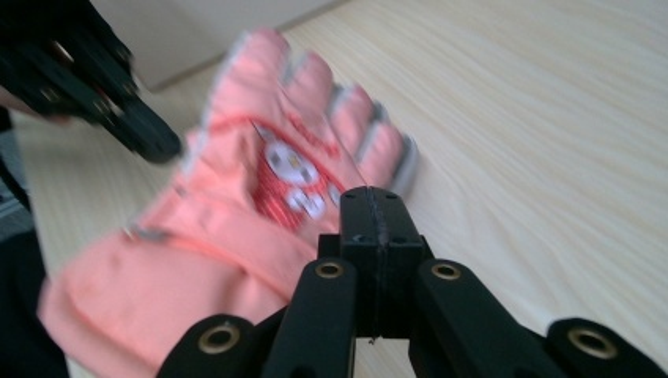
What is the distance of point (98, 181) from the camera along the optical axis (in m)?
0.263

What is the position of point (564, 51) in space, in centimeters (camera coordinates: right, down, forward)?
(20.4, -12.1, 29.9)

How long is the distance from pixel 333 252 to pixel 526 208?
0.186 meters

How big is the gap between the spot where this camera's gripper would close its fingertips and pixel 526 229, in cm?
15.3

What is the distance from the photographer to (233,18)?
1.047 ft

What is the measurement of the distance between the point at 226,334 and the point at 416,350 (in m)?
0.040

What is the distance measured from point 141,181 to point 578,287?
300 millimetres

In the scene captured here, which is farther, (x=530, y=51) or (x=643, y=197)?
(x=530, y=51)

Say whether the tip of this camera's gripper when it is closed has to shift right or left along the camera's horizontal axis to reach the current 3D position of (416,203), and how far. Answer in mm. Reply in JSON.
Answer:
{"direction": "right", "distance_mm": 47}

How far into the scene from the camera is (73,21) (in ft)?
0.652

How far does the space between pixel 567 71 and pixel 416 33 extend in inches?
5.32

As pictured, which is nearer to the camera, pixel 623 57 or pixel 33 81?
pixel 33 81

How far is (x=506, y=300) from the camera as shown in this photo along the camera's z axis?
0.632 feet

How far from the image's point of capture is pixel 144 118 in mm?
218

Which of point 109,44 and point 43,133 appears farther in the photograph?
point 43,133

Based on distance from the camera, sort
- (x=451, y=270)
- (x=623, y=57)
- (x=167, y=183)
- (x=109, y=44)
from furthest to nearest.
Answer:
1. (x=623, y=57)
2. (x=167, y=183)
3. (x=109, y=44)
4. (x=451, y=270)

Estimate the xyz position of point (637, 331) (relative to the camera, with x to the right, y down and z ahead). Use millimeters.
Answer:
(159, 75, 179)

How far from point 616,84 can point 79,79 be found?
385 millimetres

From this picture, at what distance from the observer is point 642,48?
0.961 ft

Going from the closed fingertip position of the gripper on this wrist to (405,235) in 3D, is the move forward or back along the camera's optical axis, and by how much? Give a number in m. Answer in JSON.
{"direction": "back", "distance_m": 0.034}

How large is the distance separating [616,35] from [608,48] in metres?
0.021

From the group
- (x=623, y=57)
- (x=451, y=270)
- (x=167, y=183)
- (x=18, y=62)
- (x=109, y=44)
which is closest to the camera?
(x=451, y=270)

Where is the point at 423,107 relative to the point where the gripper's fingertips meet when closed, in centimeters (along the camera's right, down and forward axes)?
(6.4, -7.2, 16.5)

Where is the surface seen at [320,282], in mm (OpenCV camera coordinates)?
(-3, 18, 67)

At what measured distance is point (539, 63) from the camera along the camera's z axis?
294 mm

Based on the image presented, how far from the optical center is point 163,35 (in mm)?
295

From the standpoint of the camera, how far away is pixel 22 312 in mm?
278
